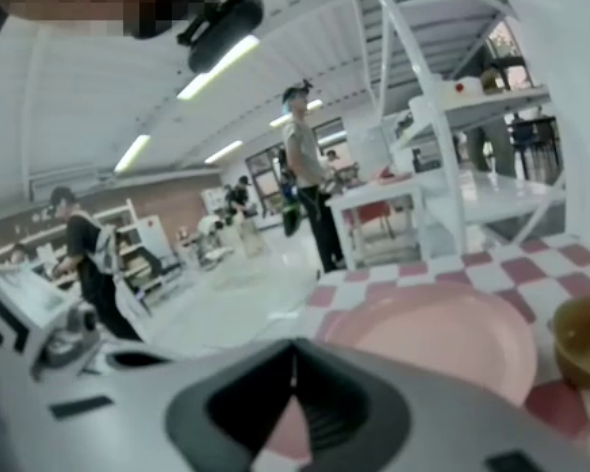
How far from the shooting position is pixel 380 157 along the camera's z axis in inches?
185.94

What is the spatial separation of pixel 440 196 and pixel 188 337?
2301mm

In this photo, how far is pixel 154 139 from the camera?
11.426 feet

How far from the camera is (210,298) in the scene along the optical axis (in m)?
2.47

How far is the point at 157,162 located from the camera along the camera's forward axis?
451.6cm

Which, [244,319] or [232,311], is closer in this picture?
[244,319]

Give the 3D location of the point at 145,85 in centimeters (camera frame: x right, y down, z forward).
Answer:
(-195.0, -197.7, 195.5)

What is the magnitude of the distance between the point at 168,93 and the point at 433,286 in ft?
11.96

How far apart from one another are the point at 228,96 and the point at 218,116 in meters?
0.71

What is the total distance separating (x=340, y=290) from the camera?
17.23 inches

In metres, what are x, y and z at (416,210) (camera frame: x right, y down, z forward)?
(0.721, -0.155, 1.106)

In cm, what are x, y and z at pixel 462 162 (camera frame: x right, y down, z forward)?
(433.3, -191.7, 426.2)

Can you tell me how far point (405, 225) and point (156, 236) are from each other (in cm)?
492.8

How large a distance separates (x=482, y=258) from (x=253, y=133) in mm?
4755

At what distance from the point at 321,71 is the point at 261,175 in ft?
8.10

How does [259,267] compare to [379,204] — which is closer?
[379,204]

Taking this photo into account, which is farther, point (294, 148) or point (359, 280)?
point (294, 148)

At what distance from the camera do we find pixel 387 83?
3.763 ft

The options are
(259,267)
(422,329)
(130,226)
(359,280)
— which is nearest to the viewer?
(422,329)

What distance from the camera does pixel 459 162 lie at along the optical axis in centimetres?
427.6

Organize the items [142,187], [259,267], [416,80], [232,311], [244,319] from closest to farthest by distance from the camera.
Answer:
[416,80] → [244,319] → [232,311] → [259,267] → [142,187]

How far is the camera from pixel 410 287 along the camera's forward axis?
0.30m

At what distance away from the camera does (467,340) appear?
0.634ft
